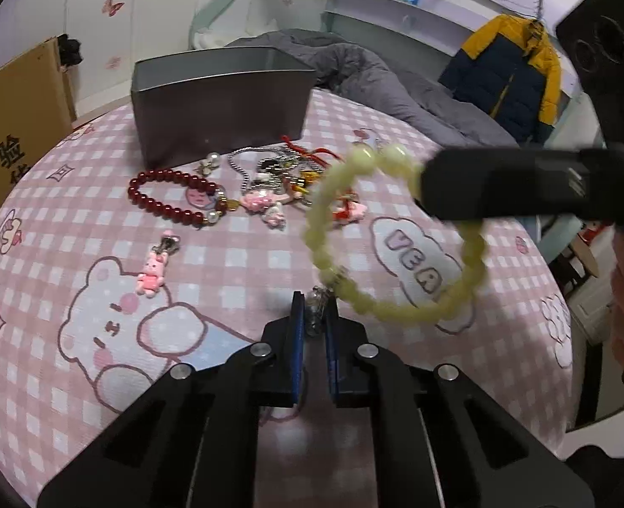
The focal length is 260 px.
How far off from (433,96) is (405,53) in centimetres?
74.3

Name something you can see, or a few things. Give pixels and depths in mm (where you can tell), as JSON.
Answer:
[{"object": "open grey tin box", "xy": [224, 106], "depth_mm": 157}, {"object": "small silvery charm", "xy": [316, 313], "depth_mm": 119}, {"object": "dark red bead bracelet", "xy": [173, 199]}, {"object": "pink bunny keychain", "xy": [154, 270], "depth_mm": 120}, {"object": "pale green bead bracelet", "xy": [393, 245]}]

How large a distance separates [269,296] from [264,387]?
0.068m

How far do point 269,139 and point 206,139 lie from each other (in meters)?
0.056

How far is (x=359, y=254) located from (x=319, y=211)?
89 millimetres

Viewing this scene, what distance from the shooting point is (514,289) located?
175 millimetres

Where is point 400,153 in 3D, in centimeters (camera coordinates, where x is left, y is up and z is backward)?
(-2.2, 2.5, -6.0)

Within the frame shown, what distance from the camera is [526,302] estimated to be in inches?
6.63

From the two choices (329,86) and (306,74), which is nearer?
(306,74)

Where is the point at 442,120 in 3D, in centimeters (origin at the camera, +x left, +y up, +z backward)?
(-56.5, 56.1, -91.0)

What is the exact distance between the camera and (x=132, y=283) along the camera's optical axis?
117mm

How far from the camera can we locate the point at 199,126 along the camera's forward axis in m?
0.159

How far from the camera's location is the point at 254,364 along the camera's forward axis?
0.244 feet

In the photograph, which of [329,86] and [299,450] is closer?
[299,450]

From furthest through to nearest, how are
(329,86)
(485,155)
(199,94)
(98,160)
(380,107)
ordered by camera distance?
1. (329,86)
2. (380,107)
3. (98,160)
4. (199,94)
5. (485,155)

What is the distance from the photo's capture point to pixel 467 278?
6.9 centimetres

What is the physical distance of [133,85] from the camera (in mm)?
121

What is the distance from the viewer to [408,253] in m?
0.171
